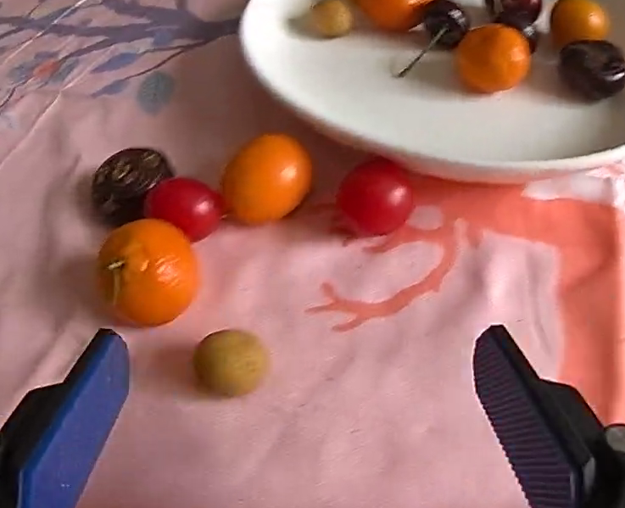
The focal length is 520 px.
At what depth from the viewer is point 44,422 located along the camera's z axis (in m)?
0.079

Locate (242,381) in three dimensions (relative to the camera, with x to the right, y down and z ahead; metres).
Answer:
(-0.023, 0.042, 0.169)

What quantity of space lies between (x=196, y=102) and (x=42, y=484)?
0.808 feet

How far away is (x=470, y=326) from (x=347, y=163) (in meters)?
0.098

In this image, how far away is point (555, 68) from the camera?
264mm

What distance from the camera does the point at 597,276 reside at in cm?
19.0

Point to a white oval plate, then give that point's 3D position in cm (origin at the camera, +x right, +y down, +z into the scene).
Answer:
(482,144), at (8.1, -5.0, 23.3)

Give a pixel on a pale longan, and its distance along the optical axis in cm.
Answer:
(332, 17), 28.3 cm

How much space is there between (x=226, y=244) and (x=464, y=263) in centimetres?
10.0

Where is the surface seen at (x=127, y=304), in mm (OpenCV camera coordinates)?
(-66, 19, 179)

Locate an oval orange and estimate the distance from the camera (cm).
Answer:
[266,178], 20.8 cm

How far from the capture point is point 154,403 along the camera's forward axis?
179mm

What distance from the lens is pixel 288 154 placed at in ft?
0.692

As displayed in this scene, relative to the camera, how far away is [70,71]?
319 mm

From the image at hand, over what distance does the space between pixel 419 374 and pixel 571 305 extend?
6.7cm

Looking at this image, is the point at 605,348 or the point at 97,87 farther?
the point at 97,87

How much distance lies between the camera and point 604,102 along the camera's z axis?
0.242m

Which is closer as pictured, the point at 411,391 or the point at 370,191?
the point at 411,391

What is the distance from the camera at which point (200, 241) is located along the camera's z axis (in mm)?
222

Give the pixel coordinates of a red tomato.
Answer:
(183, 208)

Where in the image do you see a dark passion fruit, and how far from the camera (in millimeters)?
[131,182], 221 millimeters

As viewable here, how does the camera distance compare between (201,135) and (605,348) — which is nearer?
(605,348)

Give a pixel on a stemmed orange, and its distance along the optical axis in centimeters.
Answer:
(147,271), 17.7 centimeters
